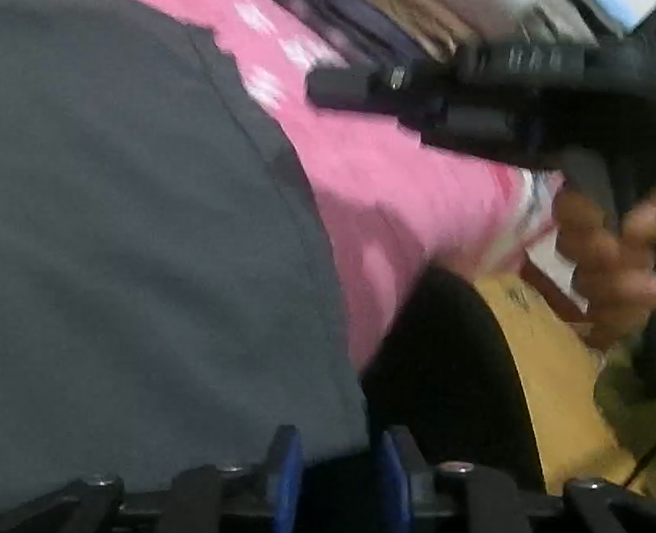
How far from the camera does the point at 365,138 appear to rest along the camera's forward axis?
0.357m

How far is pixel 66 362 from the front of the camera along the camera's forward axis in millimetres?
148

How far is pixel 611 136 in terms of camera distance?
241 mm

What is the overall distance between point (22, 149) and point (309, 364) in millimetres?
126

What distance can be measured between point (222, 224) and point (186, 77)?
0.345 feet

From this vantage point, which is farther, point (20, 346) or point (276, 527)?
point (20, 346)

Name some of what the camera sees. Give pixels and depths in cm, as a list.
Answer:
- bed (385, 167): 34.7 cm

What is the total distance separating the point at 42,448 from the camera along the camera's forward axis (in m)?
0.130

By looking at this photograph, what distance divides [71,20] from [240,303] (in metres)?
0.182

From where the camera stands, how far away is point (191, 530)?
0.077 m

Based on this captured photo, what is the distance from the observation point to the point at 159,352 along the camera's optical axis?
0.553 ft

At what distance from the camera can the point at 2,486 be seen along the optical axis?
0.383 ft

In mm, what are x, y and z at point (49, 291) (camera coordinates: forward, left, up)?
(157, 79, -6)

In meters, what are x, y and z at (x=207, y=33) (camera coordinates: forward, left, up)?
(0.334, 0.072, 0.139)

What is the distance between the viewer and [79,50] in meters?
0.251

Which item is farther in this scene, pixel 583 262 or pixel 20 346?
pixel 583 262

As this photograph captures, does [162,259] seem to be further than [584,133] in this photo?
No

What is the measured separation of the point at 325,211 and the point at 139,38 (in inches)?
5.41
